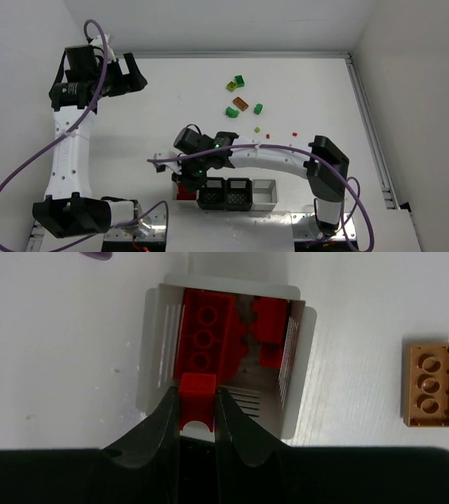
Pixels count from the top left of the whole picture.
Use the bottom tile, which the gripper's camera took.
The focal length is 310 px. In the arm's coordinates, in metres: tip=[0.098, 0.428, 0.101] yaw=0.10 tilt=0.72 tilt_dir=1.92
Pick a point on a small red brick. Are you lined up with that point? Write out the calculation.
Small red brick: pixel (198, 391)
Where the gripper would land if lowered vertically: (197, 393)
Offset right in the picture ≈ 0.002 m
Offset up in the picture ≈ 0.005 m
Picture right, in the arm's axes = (cos(yaw), sin(yaw)) = (cos(0.10), sin(0.10)) = (0.995, 0.100)
Picture up, in the arm's axes = (-sin(yaw), cos(yaw)) = (-0.100, 0.995)
Move = offset right × picture right + offset up × picture up = 0.002 × (0.995, 0.100) + 0.005 × (-0.100, 0.995) = (0.001, 0.005) m
Goal = tip + move = (0.098, 0.428) + (0.001, 0.005) = (0.099, 0.433) m
Distance to move = √(0.001² + 0.005²) = 0.005 m
Lined up (within 0.02 m)? 0.005 < 0.02, so yes
